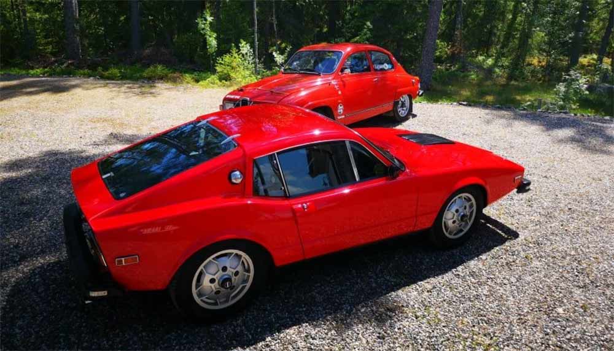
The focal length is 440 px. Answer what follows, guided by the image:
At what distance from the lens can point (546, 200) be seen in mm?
6176

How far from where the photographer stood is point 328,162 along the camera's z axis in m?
3.94

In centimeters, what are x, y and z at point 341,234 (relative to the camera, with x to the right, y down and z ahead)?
(31, 53, 394)

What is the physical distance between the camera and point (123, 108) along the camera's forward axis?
1127 centimetres

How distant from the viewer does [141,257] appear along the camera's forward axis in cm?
309

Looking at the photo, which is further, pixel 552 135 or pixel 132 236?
pixel 552 135

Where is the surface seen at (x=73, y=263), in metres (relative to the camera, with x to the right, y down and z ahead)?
(-1.73, 0.65, 3.25)

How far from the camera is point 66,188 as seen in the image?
613 centimetres

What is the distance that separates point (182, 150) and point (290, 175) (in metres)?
0.94

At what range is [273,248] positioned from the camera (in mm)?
3596

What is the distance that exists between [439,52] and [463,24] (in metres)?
6.65

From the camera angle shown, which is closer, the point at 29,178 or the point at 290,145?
the point at 290,145

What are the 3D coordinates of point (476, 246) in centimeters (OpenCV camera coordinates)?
(188, 79, 484)

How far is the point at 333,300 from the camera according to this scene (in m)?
3.87

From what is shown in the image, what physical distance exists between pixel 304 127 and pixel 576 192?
189 inches

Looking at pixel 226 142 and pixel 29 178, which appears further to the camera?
pixel 29 178

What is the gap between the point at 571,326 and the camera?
3682 millimetres

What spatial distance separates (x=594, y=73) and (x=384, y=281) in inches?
1032

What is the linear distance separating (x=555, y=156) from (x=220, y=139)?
6.99 meters

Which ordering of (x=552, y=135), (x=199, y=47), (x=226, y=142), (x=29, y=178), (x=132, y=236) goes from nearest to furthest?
1. (x=132, y=236)
2. (x=226, y=142)
3. (x=29, y=178)
4. (x=552, y=135)
5. (x=199, y=47)

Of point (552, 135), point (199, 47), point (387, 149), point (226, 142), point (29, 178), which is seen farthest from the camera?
point (199, 47)

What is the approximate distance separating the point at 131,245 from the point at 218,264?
679 mm

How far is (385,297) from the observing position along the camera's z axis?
155 inches
